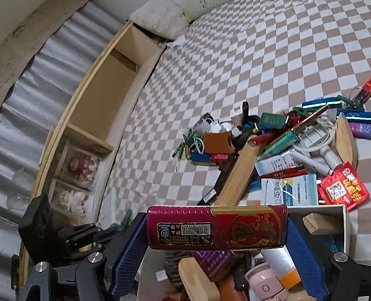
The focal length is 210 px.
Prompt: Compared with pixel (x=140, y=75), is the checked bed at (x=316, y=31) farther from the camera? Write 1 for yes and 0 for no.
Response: 0

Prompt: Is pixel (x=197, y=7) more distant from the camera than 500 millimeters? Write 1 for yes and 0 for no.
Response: 1

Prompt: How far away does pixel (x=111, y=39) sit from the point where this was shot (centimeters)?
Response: approx. 123.5 centimeters

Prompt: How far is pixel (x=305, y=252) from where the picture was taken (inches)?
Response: approx. 2.7 inches

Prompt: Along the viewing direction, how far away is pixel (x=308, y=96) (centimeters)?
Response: approx. 35.4 centimeters

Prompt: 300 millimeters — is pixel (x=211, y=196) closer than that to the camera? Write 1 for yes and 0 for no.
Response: 0

